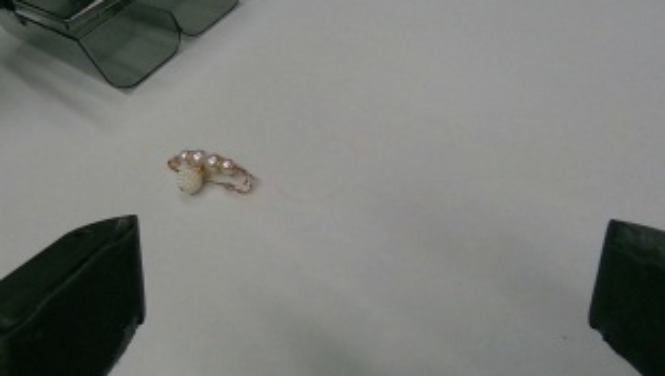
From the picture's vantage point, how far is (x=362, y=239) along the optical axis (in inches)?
7.31

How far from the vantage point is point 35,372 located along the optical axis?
0.059m

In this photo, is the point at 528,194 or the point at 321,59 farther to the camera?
the point at 321,59

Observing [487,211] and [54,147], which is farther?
[54,147]

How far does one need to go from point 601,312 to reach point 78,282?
3.33 inches

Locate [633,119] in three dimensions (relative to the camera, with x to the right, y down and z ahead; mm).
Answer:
(121, -28, 191)

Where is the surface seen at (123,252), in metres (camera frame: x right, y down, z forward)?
(-0.037, 0.011, 0.081)

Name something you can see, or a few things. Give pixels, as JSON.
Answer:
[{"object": "pearl bracelet", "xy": [209, 170]}]

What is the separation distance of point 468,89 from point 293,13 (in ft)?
0.473

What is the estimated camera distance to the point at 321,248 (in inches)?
7.39

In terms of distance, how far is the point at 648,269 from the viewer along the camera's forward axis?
7.0 cm

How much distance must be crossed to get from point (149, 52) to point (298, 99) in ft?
0.382

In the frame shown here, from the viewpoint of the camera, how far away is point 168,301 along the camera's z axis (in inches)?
7.44

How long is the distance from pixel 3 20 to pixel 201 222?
0.999 feet

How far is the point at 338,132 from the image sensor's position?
229mm

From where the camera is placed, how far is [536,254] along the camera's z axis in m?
0.164

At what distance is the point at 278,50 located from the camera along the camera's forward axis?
0.289 metres

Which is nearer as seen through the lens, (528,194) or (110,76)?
(528,194)
